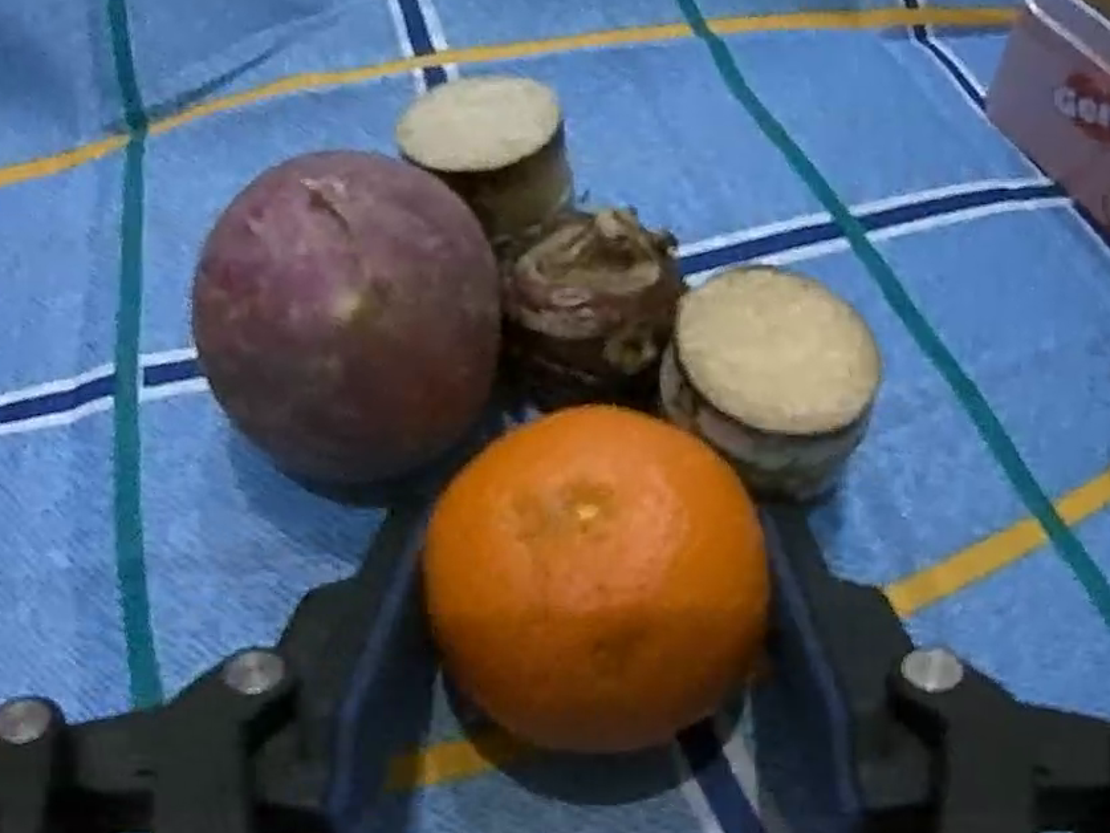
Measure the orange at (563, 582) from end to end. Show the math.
Real span: about 4.3 cm
Opposite edges: (426, 598), (765, 560)
Span in pixels = sqrt((765 - 426)^2 + (598 - 560)^2) = 341 px
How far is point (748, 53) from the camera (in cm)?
21.7
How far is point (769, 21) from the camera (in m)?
0.226
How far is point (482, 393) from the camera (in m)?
0.119
